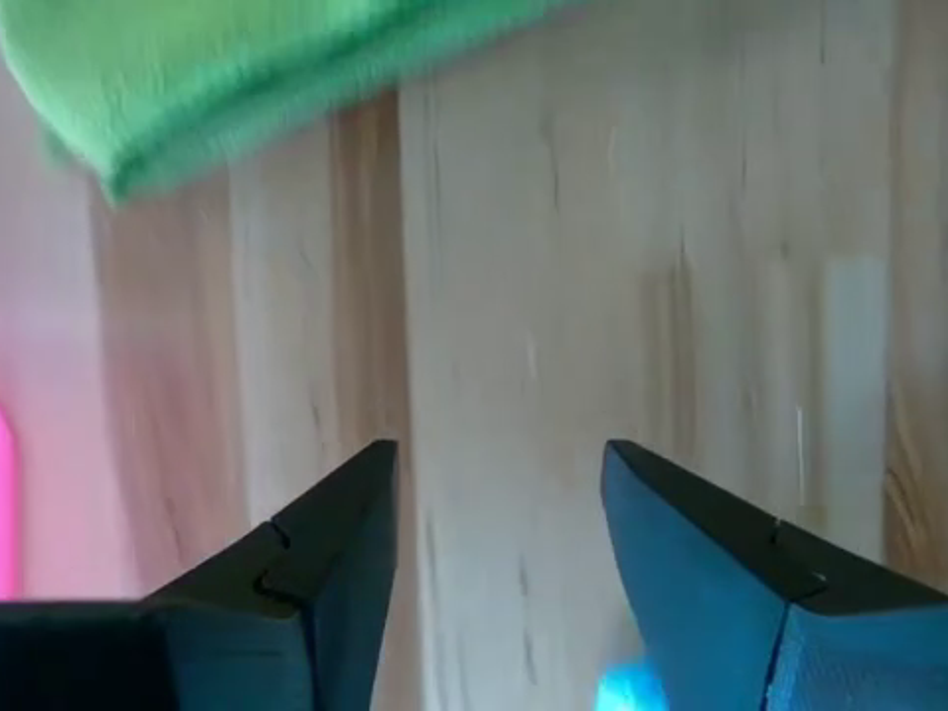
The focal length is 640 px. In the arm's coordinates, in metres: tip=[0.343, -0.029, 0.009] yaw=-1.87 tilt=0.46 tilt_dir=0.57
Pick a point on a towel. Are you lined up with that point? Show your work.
Towel: at (164, 81)
Where the gripper would land: (541, 449)
Offset right in the picture ≈ -0.069 m
Offset up in the picture ≈ 0.073 m
Picture right, in the arm's axes = (cos(yaw), sin(yaw)) = (cos(-1.87), sin(-1.87)) = (-0.295, -0.956)
Picture up, in the arm's axes = (-sin(yaw), cos(yaw)) = (0.956, -0.295)
Move = offset right * picture right + offset up * picture up = -0.069 * (-0.295, -0.956) + 0.073 * (0.956, -0.295) = (0.090, 0.044) m
Goal = tip + move = (0.343, -0.029) + (0.090, 0.044) = (0.433, 0.015) m
Distance to move = sqrt(0.090^2 + 0.044^2) = 0.100 m
Lined up (within 0.02 m)? 0.100 >= 0.02, so no
